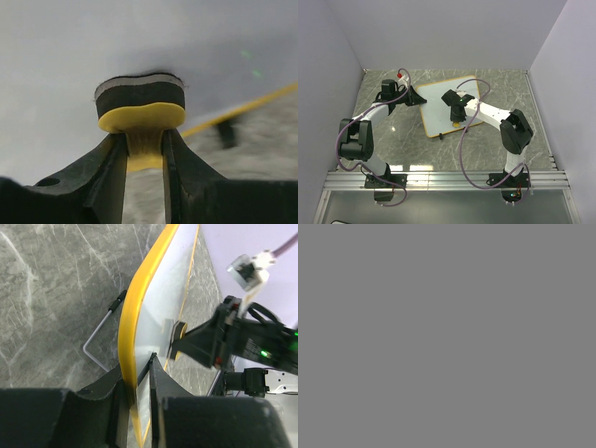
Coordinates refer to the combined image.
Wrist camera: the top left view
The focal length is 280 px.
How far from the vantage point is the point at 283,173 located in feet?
0.780

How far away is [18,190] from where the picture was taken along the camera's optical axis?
0.041 m

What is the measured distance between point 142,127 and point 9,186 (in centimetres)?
9.8

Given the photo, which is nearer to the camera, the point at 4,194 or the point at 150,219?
the point at 4,194

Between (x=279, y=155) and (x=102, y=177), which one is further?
(x=279, y=155)

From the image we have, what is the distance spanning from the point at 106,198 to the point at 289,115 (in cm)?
17.3

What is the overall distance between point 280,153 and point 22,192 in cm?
22.7

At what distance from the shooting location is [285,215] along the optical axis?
1.27 inches

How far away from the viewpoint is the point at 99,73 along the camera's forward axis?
145mm

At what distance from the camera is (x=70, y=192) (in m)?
0.062

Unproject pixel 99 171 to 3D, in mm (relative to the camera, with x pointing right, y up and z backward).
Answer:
(-15, -18, -88)

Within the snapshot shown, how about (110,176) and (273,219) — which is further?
(110,176)

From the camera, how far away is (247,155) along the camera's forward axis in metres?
0.231

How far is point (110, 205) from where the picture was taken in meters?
0.100

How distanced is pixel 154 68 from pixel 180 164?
64mm

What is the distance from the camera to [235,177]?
242mm

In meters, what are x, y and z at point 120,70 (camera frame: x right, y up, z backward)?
(-0.014, 0.021, -0.142)
